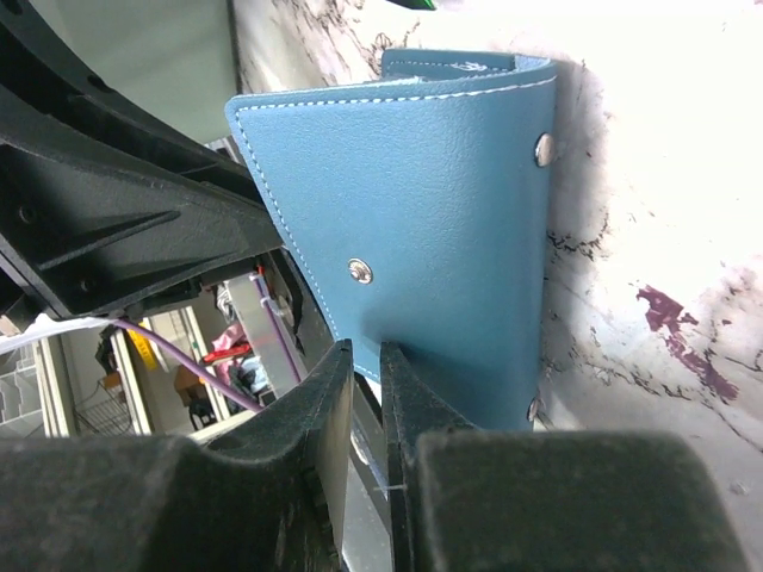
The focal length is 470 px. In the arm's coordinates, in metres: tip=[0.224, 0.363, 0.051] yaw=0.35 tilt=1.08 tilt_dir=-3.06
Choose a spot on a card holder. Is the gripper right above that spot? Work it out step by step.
Card holder: pixel (403, 181)
Where the gripper would land: (373, 348)
Gap right in the image ≈ 0.016 m
Gap up in the image ≈ 0.062 m
Image right, in the arm's axes = (cos(yaw), sin(yaw)) = (cos(0.35), sin(0.35)) = (0.939, 0.343)
Image up, in the arm's axes = (-sin(yaw), cos(yaw)) = (-0.343, 0.939)
Move = gap right * image right + gap up * image up = 0.016 * (0.939, 0.343) + 0.062 * (-0.343, 0.939) = (-0.006, 0.064) m
Target = tip + move = (0.224, 0.363) + (-0.006, 0.064) = (0.218, 0.427) m
Distance to move = sqrt((-0.006)^2 + 0.064^2) = 0.064 m
Lined up (within 0.02 m)? 0.064 >= 0.02, so no
